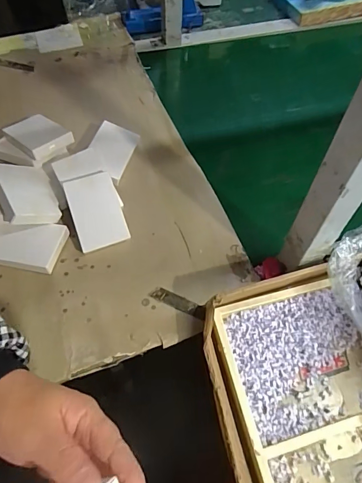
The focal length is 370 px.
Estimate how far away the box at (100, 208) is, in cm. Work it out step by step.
Edge pixels: (86, 176), (107, 247)
True span ≈ 11.4 cm
Apparent span = sqrt((107 - 86)^2 + (247 - 176)^2) = 74 px
Distance from the camera = focal length * true span / apparent span = 370 * 11.4 / 74 = 57.0 cm
